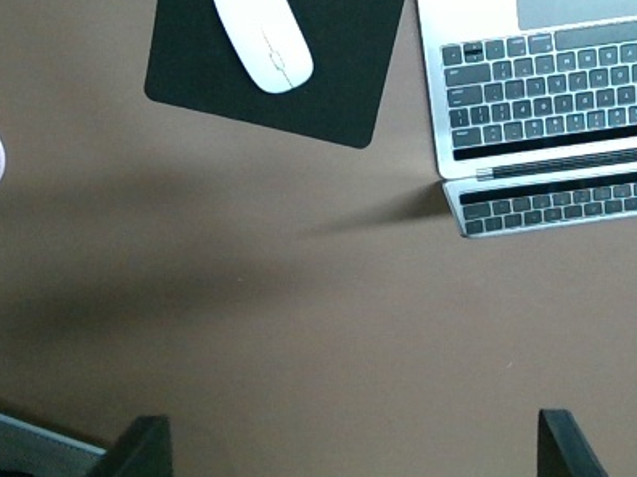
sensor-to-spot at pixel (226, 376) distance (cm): 65.1
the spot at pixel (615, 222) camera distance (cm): 55.8
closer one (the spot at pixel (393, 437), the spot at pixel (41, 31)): spot at pixel (41, 31)
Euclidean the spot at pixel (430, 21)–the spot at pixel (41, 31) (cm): 33.8
